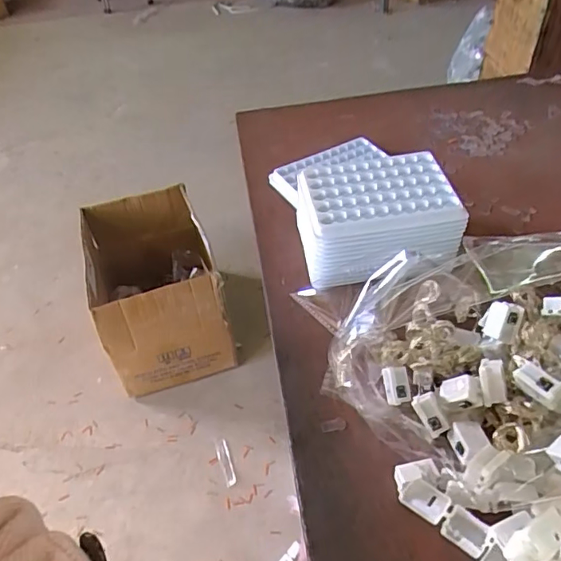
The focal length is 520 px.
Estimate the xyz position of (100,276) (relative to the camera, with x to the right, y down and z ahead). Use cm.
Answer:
(-46.6, -1.1, 134.2)

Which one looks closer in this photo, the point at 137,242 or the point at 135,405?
the point at 135,405

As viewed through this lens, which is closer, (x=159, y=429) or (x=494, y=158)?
(x=494, y=158)

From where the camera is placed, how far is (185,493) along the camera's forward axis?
107.8cm

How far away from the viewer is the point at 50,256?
64.55 inches

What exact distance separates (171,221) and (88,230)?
20.6 centimetres

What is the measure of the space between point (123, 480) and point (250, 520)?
0.288m

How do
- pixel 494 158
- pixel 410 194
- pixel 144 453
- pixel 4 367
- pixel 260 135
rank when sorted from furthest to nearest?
1. pixel 4 367
2. pixel 144 453
3. pixel 260 135
4. pixel 494 158
5. pixel 410 194

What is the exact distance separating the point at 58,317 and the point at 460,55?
1.656m

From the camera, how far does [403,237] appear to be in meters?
0.438

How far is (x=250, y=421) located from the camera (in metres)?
1.174

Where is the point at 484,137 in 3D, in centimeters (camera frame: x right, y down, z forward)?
(24.6, -17.3, 62.9)

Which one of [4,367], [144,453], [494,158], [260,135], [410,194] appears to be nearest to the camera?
[410,194]

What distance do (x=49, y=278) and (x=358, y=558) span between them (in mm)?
1473

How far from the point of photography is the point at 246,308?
1.532 metres

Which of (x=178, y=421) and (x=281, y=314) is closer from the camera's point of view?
(x=281, y=314)

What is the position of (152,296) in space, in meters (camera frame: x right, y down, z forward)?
(-0.261, 0.033, 1.061)

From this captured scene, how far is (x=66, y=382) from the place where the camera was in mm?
1291

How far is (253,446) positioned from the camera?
113.1 centimetres

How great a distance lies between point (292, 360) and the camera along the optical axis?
42.1cm

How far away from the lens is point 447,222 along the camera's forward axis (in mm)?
434

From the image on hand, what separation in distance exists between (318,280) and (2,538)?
294 millimetres

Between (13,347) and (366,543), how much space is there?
128.7cm
